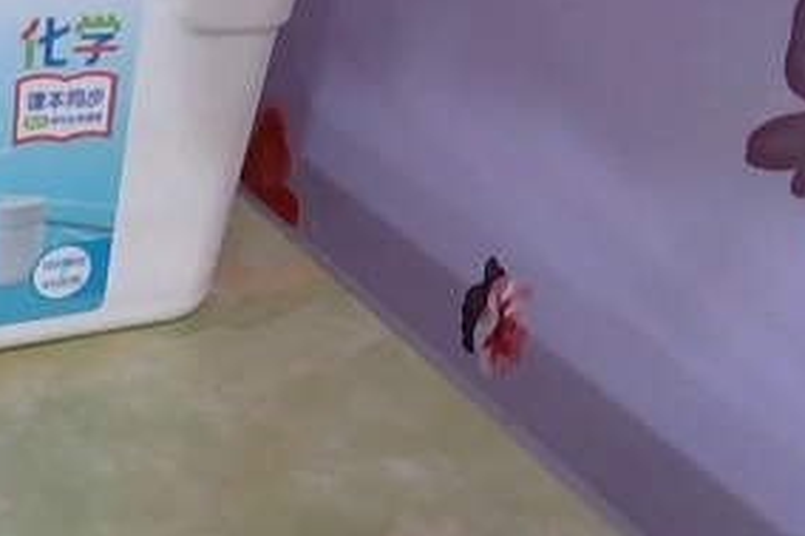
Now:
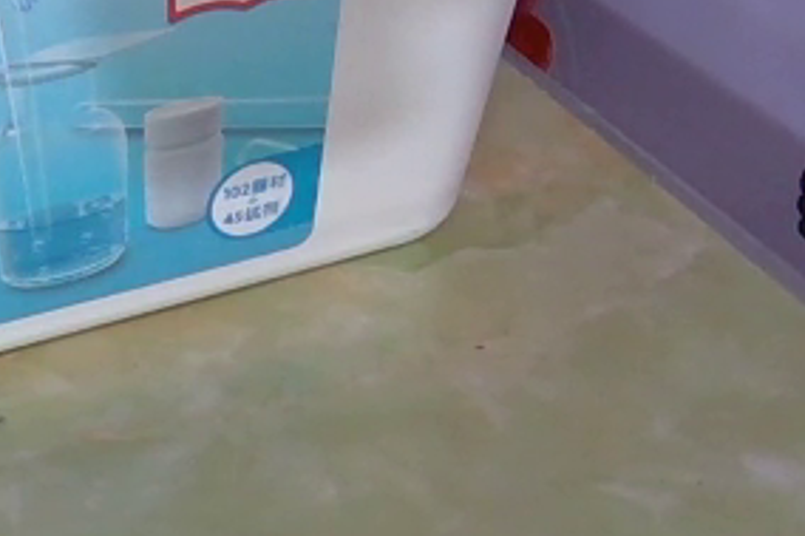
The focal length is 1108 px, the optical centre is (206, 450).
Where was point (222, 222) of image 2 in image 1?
[40, 286]
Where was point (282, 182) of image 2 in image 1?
[83, 262]
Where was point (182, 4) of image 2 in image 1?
[22, 134]
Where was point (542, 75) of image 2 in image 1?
[287, 225]
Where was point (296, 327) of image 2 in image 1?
[90, 368]
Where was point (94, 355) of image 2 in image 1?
out of view
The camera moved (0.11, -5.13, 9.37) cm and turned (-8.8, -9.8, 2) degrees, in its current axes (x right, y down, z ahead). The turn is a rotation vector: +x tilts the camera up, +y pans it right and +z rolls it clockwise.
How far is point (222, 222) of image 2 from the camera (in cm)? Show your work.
Same point in image 1: (40, 286)
Lens distortion: small
Without the rotation = (40, 286) rotated by (8.8, 9.8, -2) degrees = (220, 112)
Shift in y = 112 − 222 = -110 px
Pixels from centre = 112 − 450 = -338 px
Depth = (focal length × move down − pixels from centre × move ahead) ÷ shift = (1108 × (-5.13) − (-338) × 9.37) ÷ (-110) = (-5684.04 − (-3167.06)) ÷ (-110) = -2516.98 ÷ (-110) = 22.9 cm
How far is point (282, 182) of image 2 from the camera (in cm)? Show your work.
Same point in image 1: (83, 262)
Lens distortion: small
Without the rotation = (83, 262) rotated by (8.8, 9.8, -2) degrees = (263, 83)
Shift in y = 83 − 182 = -99 px
Pixels from centre = 83 − 450 = -367 px
Depth = (focal length × move down − pixels from centre × move ahead) ÷ shift = (1108 × (-5.13) − (-367) × 9.37) ÷ (-99) = (-5684.04 − (-3438.79)) ÷ (-99) = -2245.25 ÷ (-99) = 22.7 cm
